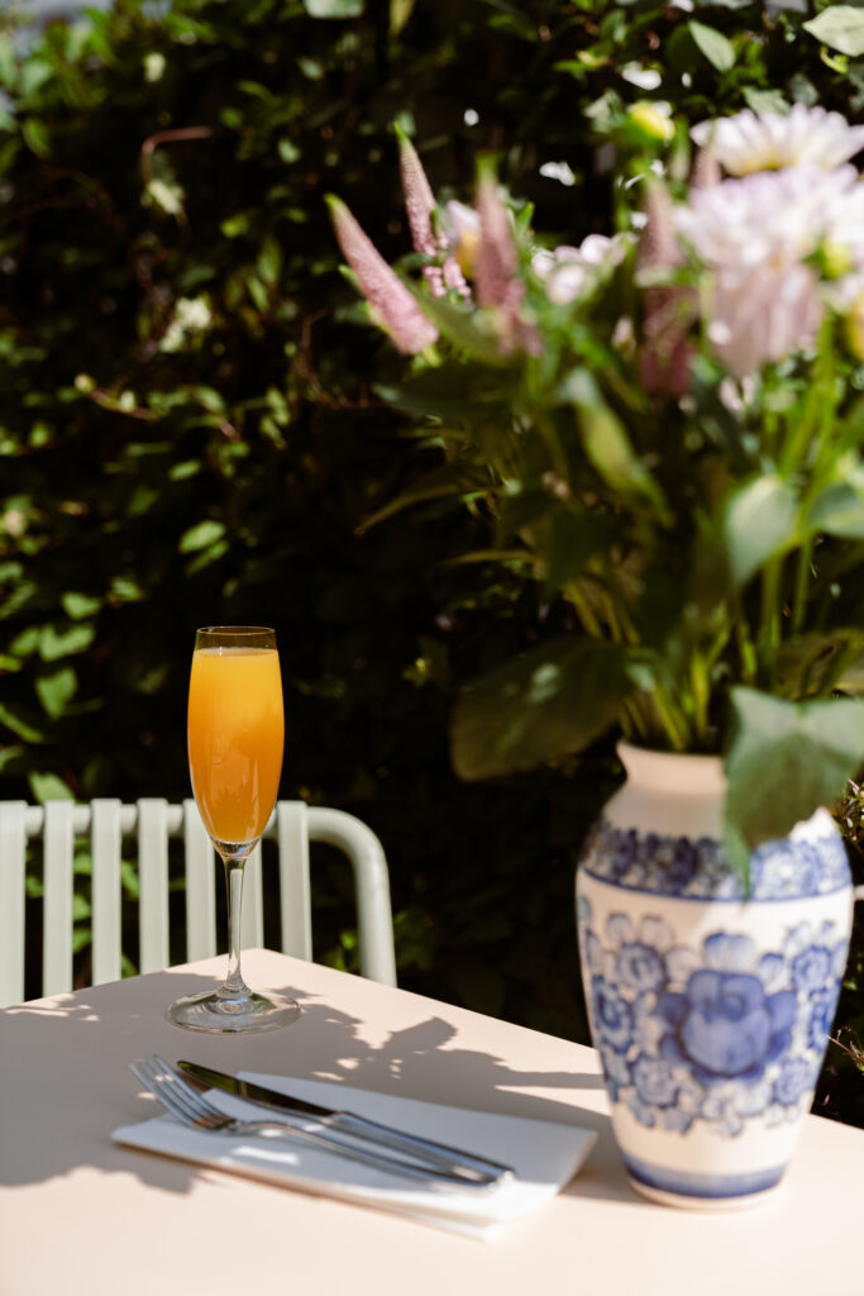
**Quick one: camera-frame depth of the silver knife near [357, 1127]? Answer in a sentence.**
The z-distance from the camera to the silver knife near [357, 1127] is 97.7 cm.

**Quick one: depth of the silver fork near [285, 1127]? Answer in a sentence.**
The z-distance from the camera to the silver fork near [285, 1127] is 98.3 cm.

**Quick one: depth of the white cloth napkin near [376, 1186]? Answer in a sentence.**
The z-distance from the camera to the white cloth napkin near [376, 1186] is 92.6 cm.

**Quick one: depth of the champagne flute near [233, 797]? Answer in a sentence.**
The z-distance from the camera to the champagne flute near [233, 797] is 122.6 cm.

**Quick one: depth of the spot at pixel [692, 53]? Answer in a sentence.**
The z-distance from the camera to the spot at pixel [692, 53] is 168.0 cm.

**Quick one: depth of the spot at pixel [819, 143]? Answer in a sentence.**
The z-distance from the camera to the spot at pixel [819, 143] is 85.4 cm.

